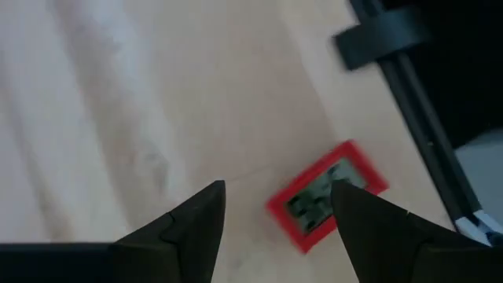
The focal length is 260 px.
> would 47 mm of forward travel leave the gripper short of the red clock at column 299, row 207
No
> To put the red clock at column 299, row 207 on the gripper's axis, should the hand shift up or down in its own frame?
Down
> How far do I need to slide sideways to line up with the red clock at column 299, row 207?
Right by 16 mm
